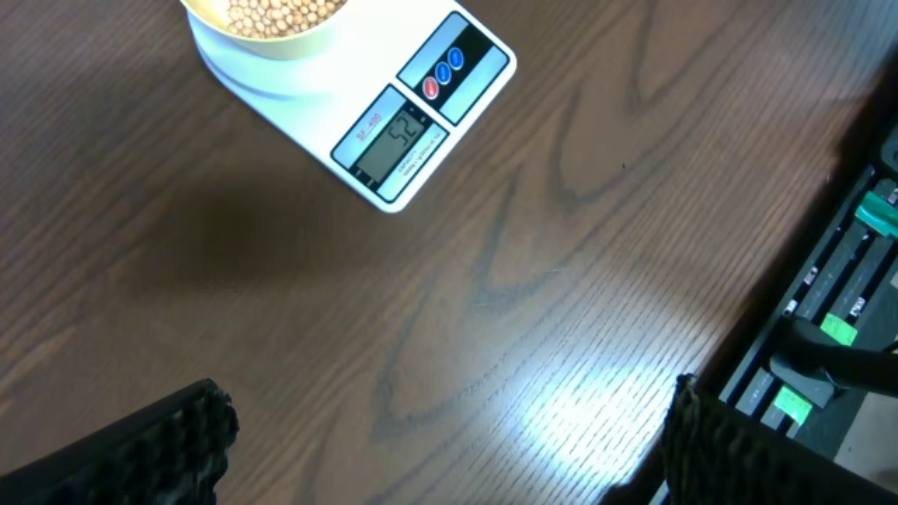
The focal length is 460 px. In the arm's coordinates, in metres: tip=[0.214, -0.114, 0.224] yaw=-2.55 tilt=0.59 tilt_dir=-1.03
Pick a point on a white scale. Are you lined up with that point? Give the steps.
White scale: pixel (379, 100)
Where the gripper would land: (439, 343)
Error right in the image ≈ -0.044 m
Error up in the image ≈ 0.169 m
Image right, in the arm's axes = (cos(yaw), sin(yaw)) = (cos(-2.55), sin(-2.55)) = (-0.830, -0.558)
Image up, in the arm's axes = (-sin(yaw), cos(yaw)) = (0.558, -0.830)
Move = error right × image right + error up × image up = -0.044 × (-0.830, -0.558) + 0.169 × (0.558, -0.830) = (0.131, -0.116) m
Target = tip + move = (0.214, -0.114) + (0.131, -0.116) = (0.345, -0.230) m
Distance to move = √(0.131² + (-0.116)²) = 0.175 m
Lined up (within 0.02 m)? 0.175 ≥ 0.02, so no
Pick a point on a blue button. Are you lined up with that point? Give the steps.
Blue button: pixel (456, 56)
Where the gripper would land: (439, 343)
Error right in the image ≈ 0.010 m
Error up in the image ≈ 0.205 m
Image right, in the arm's axes = (cos(yaw), sin(yaw)) = (cos(-2.55), sin(-2.55)) = (-0.830, -0.558)
Image up, in the arm's axes = (-sin(yaw), cos(yaw)) = (0.558, -0.830)
Move = error right × image right + error up × image up = 0.010 × (-0.830, -0.558) + 0.205 × (0.558, -0.830) = (0.106, -0.176) m
Target = tip + move = (0.214, -0.114) + (0.106, -0.176) = (0.320, -0.290) m
Distance to move = √(0.106² + (-0.176)²) = 0.205 m
Lined up (within 0.02 m)? 0.205 ≥ 0.02, so no
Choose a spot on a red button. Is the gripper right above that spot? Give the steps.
Red button: pixel (431, 86)
Where the gripper would land: (439, 343)
Error right in the image ≈ -0.008 m
Error up in the image ≈ 0.182 m
Image right, in the arm's axes = (cos(yaw), sin(yaw)) = (cos(-2.55), sin(-2.55)) = (-0.830, -0.558)
Image up, in the arm's axes = (-sin(yaw), cos(yaw)) = (0.558, -0.830)
Move = error right × image right + error up × image up = -0.008 × (-0.830, -0.558) + 0.182 × (0.558, -0.830) = (0.108, -0.147) m
Target = tip + move = (0.214, -0.114) + (0.108, -0.147) = (0.322, -0.261) m
Distance to move = √(0.108² + (-0.147)²) = 0.182 m
Lined up (within 0.02 m)? 0.182 ≥ 0.02, so no
